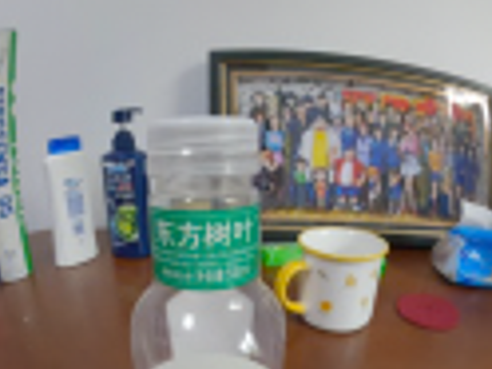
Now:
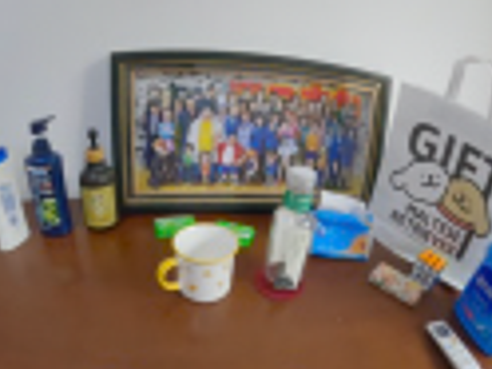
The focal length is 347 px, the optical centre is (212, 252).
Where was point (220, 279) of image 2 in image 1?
[364, 294]
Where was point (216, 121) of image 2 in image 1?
[330, 132]
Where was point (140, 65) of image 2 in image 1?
[243, 68]
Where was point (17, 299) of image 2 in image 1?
[64, 313]
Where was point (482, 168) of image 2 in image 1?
out of view
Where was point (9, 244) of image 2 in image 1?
[70, 259]
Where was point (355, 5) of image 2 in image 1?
[447, 20]
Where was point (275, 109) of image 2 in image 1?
[393, 121]
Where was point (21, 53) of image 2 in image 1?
[108, 57]
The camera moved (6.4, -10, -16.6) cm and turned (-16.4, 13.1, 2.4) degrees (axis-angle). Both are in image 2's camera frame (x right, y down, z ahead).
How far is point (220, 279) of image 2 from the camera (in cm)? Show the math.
Same point in image 1: (364, 294)
Lens distortion: too large to triangulate
Depth ≈ 51.2 cm
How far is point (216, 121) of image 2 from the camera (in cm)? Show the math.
Same point in image 1: (330, 132)
Lens distortion: too large to triangulate
Depth ≈ 66.8 cm
